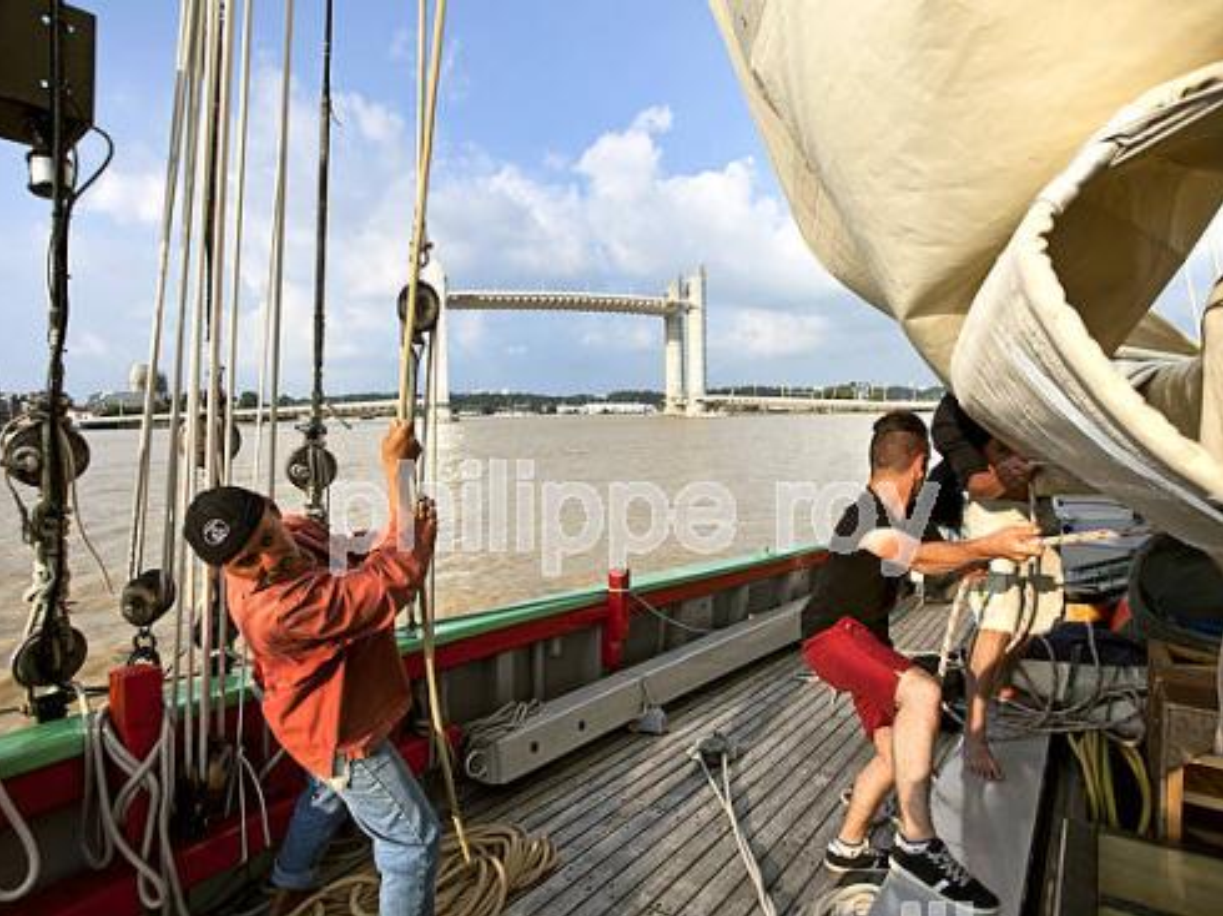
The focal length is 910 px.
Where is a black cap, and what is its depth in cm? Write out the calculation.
Location: (223, 522)
Edge pixels: (193, 550), (263, 495)
Size in the image = sqrt((263 - 193)^2 + (550 - 495)^2) = 89 px
Actual size: about 21.0 cm
Depth = focal length * actual size / size in the image = 910 * 21.0 / 89 = 214.7 cm
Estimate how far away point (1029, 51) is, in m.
1.218
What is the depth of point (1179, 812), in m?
2.991
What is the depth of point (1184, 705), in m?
2.928
